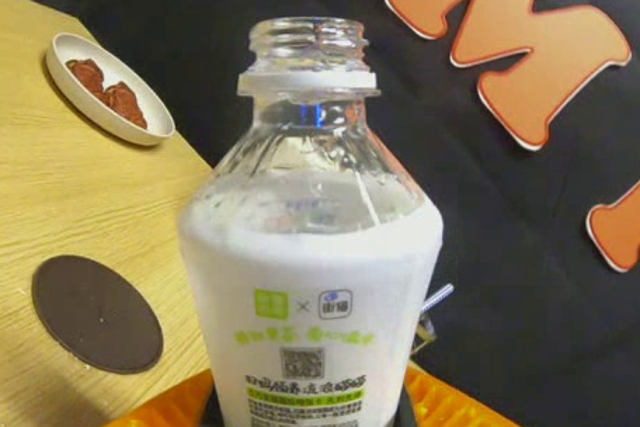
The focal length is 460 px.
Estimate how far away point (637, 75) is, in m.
0.58
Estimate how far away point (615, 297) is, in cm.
60.4
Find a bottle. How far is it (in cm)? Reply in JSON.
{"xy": [309, 226], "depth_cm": 7.9}
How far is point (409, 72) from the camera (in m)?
0.61
